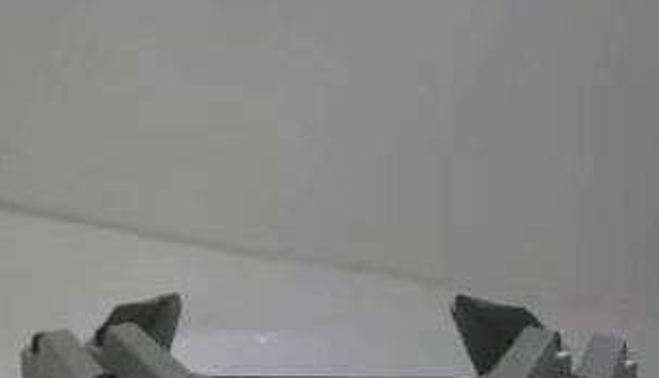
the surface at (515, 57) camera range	53.2 cm.
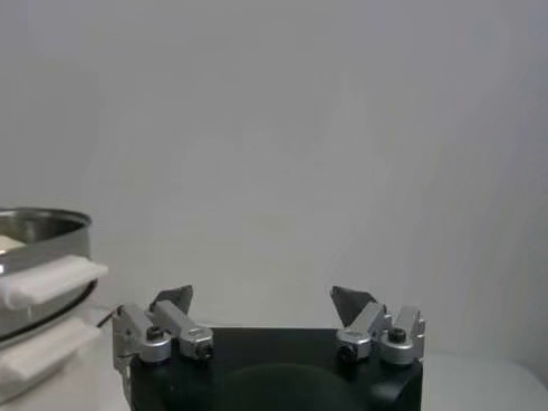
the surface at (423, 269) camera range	55.6 cm.
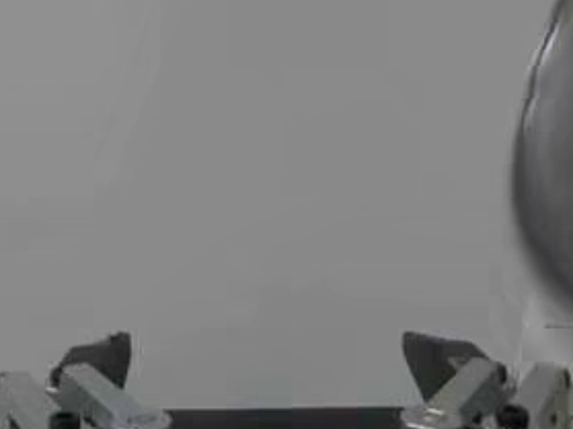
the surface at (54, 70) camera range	42.5 cm.
